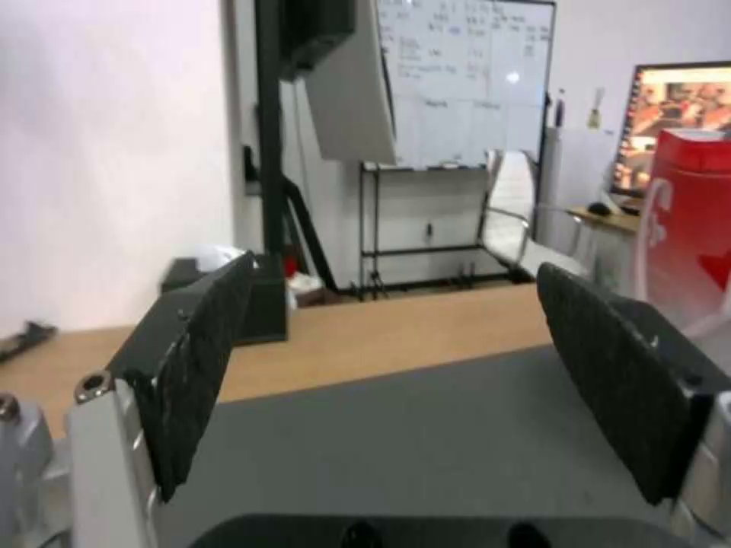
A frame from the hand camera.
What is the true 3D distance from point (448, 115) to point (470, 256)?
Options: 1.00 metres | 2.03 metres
1.00 metres
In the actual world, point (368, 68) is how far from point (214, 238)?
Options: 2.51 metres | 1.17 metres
1.17 metres
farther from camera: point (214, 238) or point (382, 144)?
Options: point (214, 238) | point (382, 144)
point (382, 144)
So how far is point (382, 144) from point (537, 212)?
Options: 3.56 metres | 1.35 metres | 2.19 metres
2.19 metres
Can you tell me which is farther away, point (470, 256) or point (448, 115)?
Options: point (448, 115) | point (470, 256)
point (470, 256)
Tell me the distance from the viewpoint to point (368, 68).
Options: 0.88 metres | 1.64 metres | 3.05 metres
1.64 metres
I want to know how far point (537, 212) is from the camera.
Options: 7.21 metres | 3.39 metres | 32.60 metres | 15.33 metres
3.39 metres
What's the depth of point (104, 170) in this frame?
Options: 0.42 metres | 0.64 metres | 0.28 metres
0.64 metres
